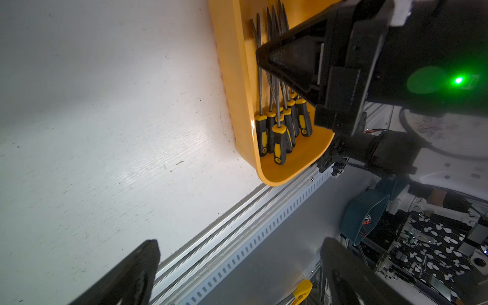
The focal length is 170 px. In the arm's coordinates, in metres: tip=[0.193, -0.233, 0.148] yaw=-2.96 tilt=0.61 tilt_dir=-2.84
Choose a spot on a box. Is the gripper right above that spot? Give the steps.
Box: pixel (232, 66)
Where the gripper would land: (173, 156)
Gap right in the image: about 0.058 m
Gap up in the image: about 0.089 m
Image right, in the arm's axes = (cos(yaw), sin(yaw)) = (cos(-2.96), sin(-2.96)) = (-0.984, -0.181)
Image up, in the arm's axes = (-sin(yaw), cos(yaw)) = (0.181, -0.984)
Move = gap right * image right + gap up * image up = 0.058 * (-0.984, -0.181) + 0.089 * (0.181, -0.984) = (-0.041, -0.098) m
Goal = tip + move = (0.193, -0.233) + (-0.041, -0.098) = (0.152, -0.331) m
Distance to move = sqrt((-0.041)^2 + (-0.098)^2) = 0.106 m
Lined up (within 0.02 m)? 0.106 >= 0.02, so no
